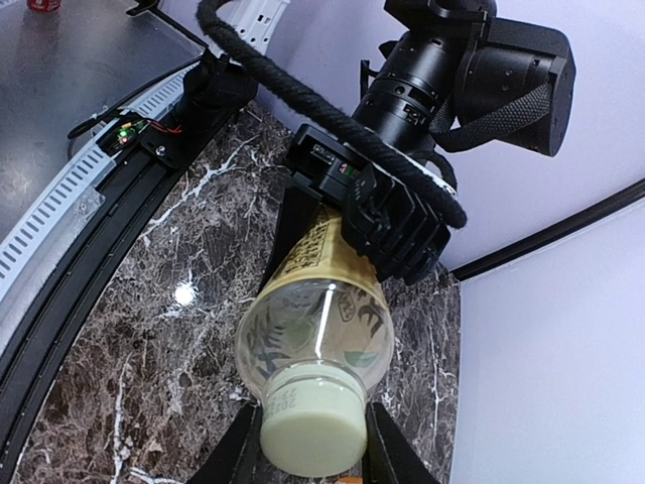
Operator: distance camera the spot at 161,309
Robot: 14.4 in
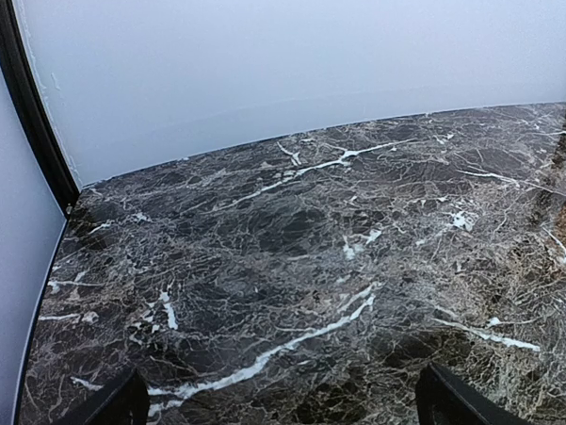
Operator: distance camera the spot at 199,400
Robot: 6.6 in
